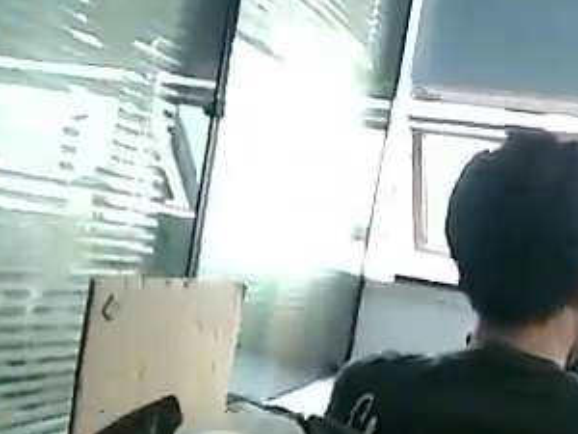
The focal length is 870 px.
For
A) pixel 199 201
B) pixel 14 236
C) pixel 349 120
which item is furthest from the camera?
pixel 349 120

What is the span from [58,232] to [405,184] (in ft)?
3.99

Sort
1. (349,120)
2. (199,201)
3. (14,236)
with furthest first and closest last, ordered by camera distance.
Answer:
(349,120), (199,201), (14,236)

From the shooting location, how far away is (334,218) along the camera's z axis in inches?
79.92

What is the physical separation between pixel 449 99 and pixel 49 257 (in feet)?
4.27

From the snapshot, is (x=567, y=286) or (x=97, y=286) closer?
(x=567, y=286)

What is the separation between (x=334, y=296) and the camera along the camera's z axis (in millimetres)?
2119

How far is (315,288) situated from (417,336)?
0.38 m

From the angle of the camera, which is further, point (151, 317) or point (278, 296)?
point (278, 296)

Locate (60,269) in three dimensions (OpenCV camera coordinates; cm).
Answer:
(-32.1, 7.3, 121.6)

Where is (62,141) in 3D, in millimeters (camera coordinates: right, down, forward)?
(-312, -103, 1205)

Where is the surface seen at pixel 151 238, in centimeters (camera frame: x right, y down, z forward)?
(-22.2, 3.4, 139.4)

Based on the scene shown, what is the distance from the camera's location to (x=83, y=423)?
1.19 m

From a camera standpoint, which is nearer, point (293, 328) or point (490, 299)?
point (490, 299)

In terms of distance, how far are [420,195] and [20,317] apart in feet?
4.28

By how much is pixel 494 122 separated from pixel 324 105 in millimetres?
506

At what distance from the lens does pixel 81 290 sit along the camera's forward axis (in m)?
1.25

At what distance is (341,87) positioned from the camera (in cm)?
195.1

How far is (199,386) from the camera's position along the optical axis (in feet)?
4.75

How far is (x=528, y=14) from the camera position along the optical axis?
214.0 centimetres

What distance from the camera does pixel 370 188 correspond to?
2.20 metres

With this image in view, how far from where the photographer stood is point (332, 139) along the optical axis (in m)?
1.95

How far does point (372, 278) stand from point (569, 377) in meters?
1.44
